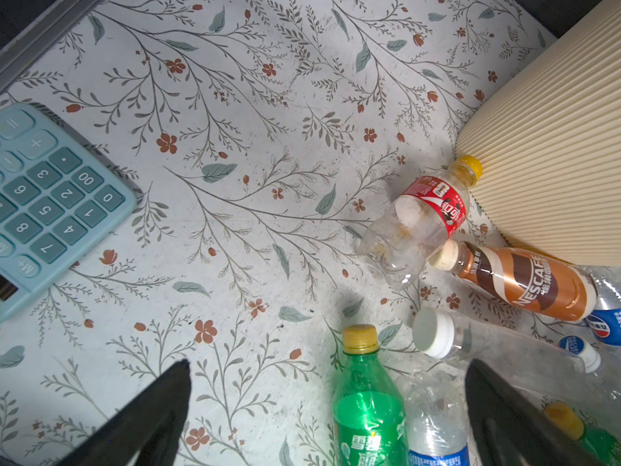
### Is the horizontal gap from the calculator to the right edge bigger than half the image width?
yes

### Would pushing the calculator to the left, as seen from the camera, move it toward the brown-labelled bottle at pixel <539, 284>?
no

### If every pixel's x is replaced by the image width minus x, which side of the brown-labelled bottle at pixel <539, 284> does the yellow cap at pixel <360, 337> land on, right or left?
right

